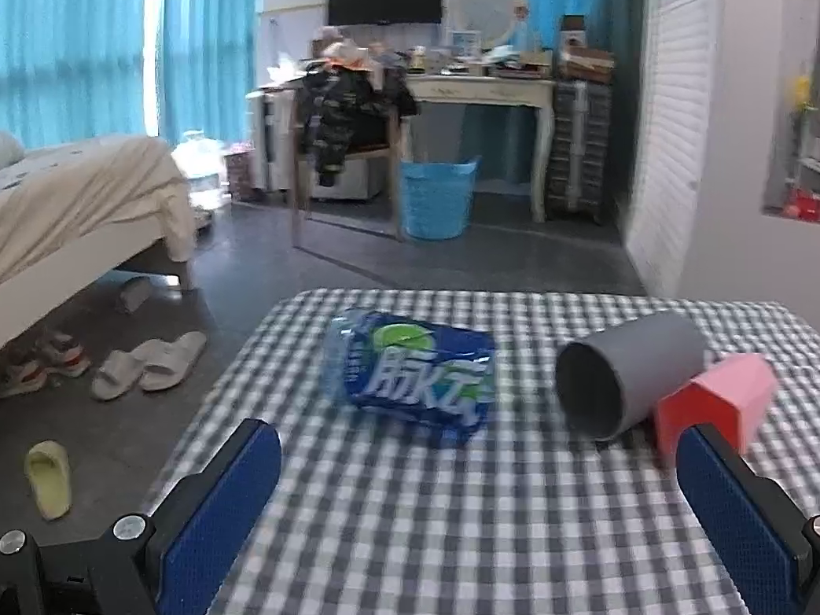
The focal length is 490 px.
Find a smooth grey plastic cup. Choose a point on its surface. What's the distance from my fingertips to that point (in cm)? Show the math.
Where the fingertips would meet: at (475, 415), depth ≈ 13.1 cm
Smooth grey plastic cup: at (627, 368), depth ≈ 28.9 cm
Ahead = object depth - fingertip depth = 28.9 - 13.1 = 15.8 cm
Right of the fingertips ≈ 9.4 cm
Down from the fingertips ≈ 1.4 cm
Straight-line distance = √(ahead² + right² + down²) = √(15.8² + 9.4² + 1.4²) = 18.4 cm
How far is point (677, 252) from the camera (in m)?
1.342
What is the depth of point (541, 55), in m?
2.343
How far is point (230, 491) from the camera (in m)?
0.081
